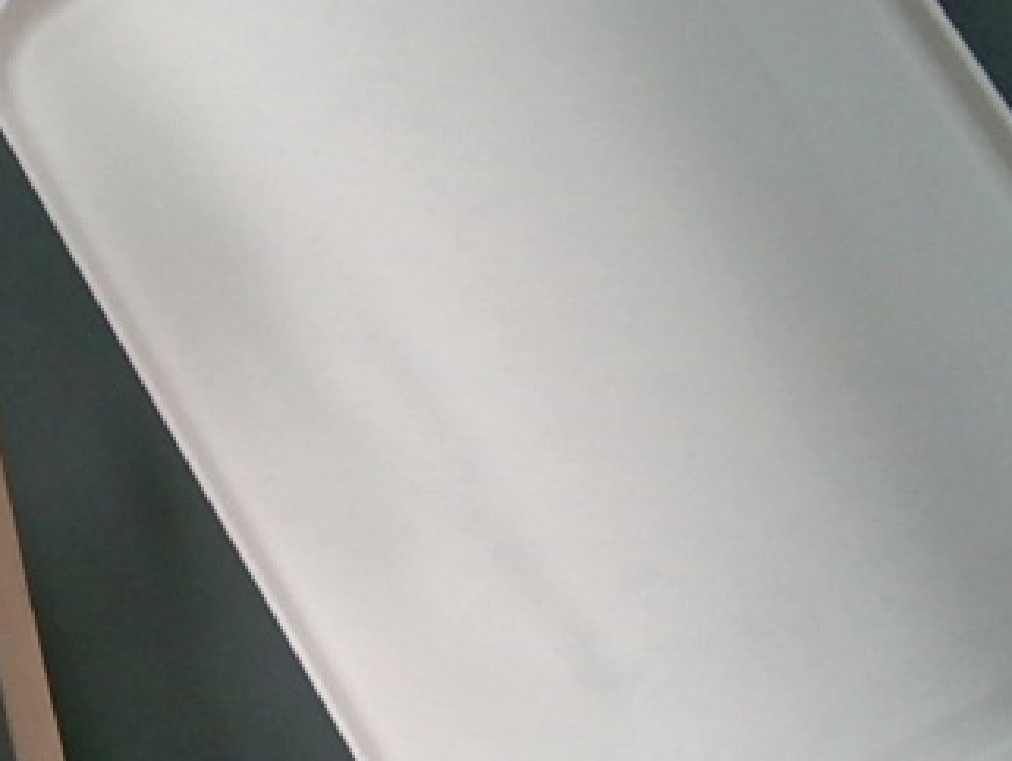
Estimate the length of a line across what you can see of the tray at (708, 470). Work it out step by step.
True size ≈ 27.4 cm
Edges: (230, 527), (996, 94)
Size in the image = √((996 - 230)² + (527 - 94)²) = 880 px
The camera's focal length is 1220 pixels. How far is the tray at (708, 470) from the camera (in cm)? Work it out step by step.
Depth = focal length × true size / size in the image = 1220 × 27.4 / 880 = 38.0 cm
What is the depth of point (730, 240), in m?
0.382
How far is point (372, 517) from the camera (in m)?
0.398
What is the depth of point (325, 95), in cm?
40.5
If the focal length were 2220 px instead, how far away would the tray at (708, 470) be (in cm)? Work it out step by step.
Depth = focal length × true size / size in the image = 2220 × 27.4 / 880 = 69.1 cm
